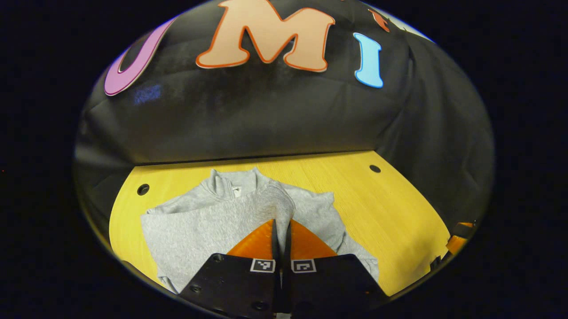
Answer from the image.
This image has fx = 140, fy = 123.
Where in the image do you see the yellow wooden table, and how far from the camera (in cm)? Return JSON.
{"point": [390, 212], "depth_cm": 29.7}
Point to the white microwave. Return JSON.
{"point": null}
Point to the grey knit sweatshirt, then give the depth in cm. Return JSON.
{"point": [195, 221], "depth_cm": 22.3}
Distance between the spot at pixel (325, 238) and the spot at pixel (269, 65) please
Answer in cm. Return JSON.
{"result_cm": 45.2}
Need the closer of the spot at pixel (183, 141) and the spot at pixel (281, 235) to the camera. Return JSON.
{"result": "spot at pixel (281, 235)"}
